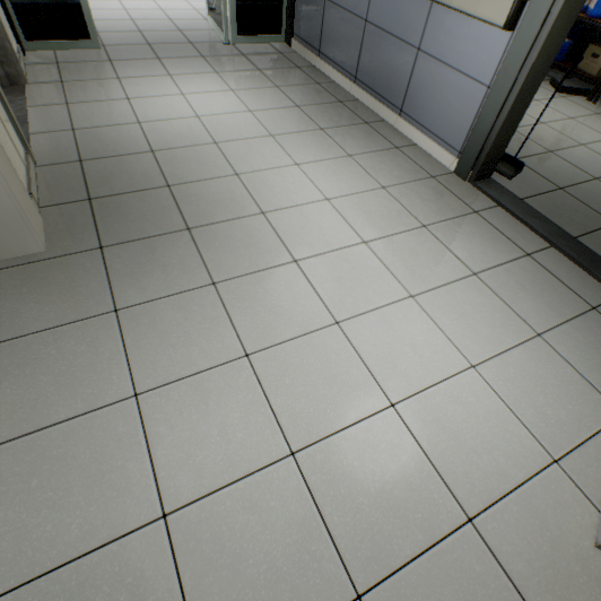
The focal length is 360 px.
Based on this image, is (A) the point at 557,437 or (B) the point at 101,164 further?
(B) the point at 101,164

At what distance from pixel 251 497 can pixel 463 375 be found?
3.70 ft

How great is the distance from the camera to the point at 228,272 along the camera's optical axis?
6.75 feet

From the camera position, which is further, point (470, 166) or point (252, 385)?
point (470, 166)

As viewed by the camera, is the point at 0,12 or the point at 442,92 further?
the point at 0,12

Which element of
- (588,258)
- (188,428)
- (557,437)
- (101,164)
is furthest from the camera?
(101,164)

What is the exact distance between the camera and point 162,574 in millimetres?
1161

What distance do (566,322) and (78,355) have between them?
2558 millimetres

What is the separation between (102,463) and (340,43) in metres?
4.41

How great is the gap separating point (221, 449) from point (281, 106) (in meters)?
3.30

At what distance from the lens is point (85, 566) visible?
1.16m

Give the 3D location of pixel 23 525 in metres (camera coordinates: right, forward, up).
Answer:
(-0.93, 1.21, -0.76)

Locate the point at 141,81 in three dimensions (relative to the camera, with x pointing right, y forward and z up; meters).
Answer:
(-1.58, 3.65, 2.18)

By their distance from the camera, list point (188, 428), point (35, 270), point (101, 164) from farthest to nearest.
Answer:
point (101, 164)
point (35, 270)
point (188, 428)

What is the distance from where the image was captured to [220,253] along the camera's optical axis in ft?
7.07

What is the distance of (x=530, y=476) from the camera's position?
147cm

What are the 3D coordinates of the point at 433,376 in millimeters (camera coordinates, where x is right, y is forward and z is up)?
(641, 1735, -370)

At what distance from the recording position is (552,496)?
56.1 inches

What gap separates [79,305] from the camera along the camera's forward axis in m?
1.82

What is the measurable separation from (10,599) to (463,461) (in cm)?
162

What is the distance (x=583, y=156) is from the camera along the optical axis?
11.5 feet

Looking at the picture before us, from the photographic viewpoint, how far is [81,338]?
1698mm

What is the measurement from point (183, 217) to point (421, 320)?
5.24 feet
